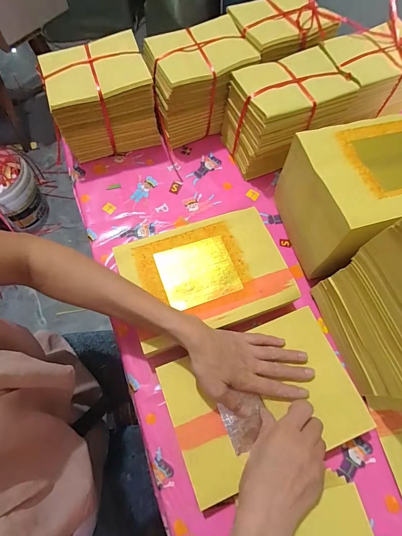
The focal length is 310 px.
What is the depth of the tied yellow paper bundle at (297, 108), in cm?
53.3
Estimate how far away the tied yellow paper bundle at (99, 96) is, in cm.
54.1
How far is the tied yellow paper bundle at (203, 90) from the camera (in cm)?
56.0
